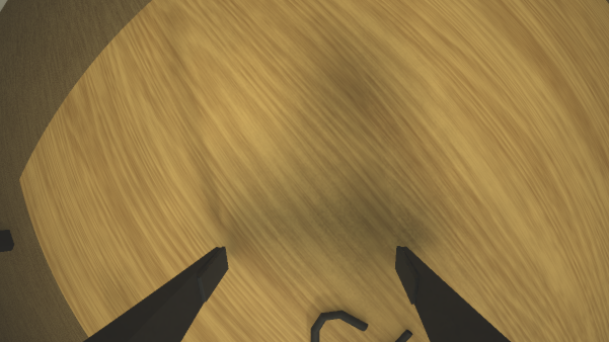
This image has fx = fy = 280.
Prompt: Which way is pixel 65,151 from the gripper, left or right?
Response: left

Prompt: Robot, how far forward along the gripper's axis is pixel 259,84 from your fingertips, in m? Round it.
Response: 0.03 m

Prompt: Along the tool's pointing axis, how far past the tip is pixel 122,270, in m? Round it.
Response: 0.01 m

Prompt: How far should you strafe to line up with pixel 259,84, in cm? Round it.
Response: 3 cm left

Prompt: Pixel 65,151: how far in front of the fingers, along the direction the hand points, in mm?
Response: 30 mm

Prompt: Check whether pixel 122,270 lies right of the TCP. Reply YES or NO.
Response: NO

